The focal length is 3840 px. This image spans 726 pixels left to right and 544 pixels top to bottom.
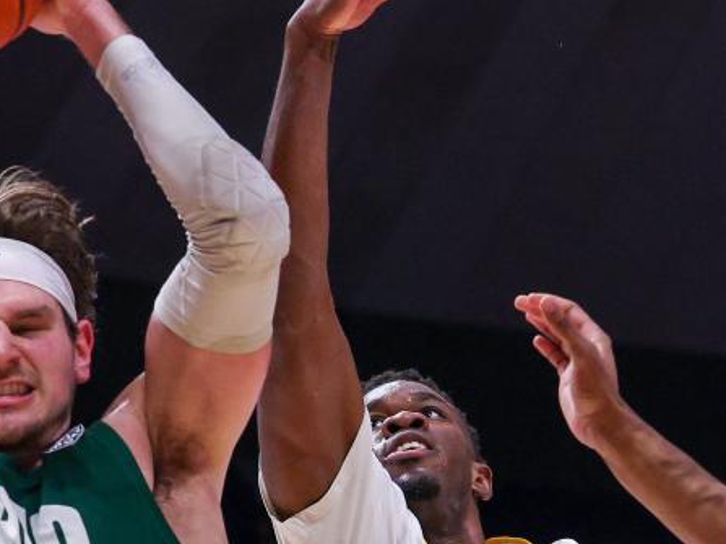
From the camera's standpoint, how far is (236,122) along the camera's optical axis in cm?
2140

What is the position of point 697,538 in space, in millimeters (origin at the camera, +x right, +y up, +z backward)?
(587, -468, -6720)

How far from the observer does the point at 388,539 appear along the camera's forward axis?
25.0 ft

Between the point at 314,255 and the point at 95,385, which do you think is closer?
the point at 314,255

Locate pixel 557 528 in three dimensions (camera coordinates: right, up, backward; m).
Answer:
(1.34, -1.76, -26.34)

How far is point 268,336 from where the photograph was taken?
6319mm

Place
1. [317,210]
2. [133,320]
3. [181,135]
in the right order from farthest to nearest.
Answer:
[133,320] > [317,210] > [181,135]

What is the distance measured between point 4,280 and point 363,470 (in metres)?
1.32

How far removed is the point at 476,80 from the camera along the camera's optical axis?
21.8 meters

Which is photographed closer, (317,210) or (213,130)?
(213,130)

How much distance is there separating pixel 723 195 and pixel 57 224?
1585 centimetres

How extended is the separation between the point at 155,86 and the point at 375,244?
52.5 feet

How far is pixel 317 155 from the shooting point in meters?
7.36

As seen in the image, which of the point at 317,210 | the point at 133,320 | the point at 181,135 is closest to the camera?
the point at 181,135

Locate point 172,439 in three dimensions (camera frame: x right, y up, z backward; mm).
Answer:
(-315, -278, -6375)

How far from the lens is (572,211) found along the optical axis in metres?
22.2

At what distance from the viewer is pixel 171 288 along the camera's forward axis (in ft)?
20.6

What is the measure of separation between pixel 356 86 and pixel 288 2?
31.5 inches

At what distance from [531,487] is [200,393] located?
18.2 m

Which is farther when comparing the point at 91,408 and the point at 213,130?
the point at 91,408

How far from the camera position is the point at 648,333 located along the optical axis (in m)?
22.8

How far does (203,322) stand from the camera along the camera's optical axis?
6.17 metres

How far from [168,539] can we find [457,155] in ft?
52.3
